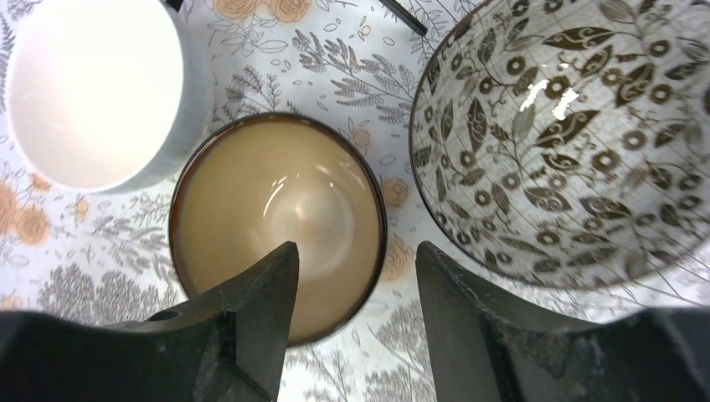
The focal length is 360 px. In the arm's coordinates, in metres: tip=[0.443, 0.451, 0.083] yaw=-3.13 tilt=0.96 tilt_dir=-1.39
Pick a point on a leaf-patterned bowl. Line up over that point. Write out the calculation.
Leaf-patterned bowl: pixel (560, 121)
Where the gripper would land: (367, 247)
Gap right in the image ≈ 0.090 m
Gap up in the image ≈ 0.059 m
Image right, in the arm's axes = (cos(yaw), sin(yaw)) = (cos(-3.13), sin(-3.13)) = (-1.000, -0.012)
Image up, in the arm's axes = (-sin(yaw), cos(yaw)) = (0.012, -1.000)
Move = gap right × image right + gap up × image up = 0.090 × (-1.000, -0.012) + 0.059 × (0.012, -1.000) = (-0.089, -0.060) m
New position = tip + move = (0.443, 0.451) + (-0.089, -0.060) = (0.354, 0.391) m
Distance to move = √((-0.089)² + (-0.060)²) = 0.107 m
Lined up before moving (within 0.02 m)? 0.107 ≥ 0.02, so no
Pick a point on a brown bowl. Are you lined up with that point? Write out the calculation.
Brown bowl: pixel (277, 183)
Where the gripper would land: (367, 247)
Gap right in the image ≈ -0.062 m
Gap up in the image ≈ 0.036 m
Image right, in the arm's axes = (cos(yaw), sin(yaw)) = (cos(-3.13), sin(-3.13)) = (-1.000, -0.012)
Image up, in the arm's axes = (-sin(yaw), cos(yaw)) = (0.012, -1.000)
Move = gap right × image right + gap up × image up = -0.062 × (-1.000, -0.012) + 0.036 × (0.012, -1.000) = (0.062, -0.035) m
New position = tip + move = (0.443, 0.451) + (0.062, -0.035) = (0.505, 0.416) m
Distance to move = √(0.062² + (-0.035)²) = 0.071 m
Lined up (within 0.02 m)? 0.071 ≥ 0.02, so no
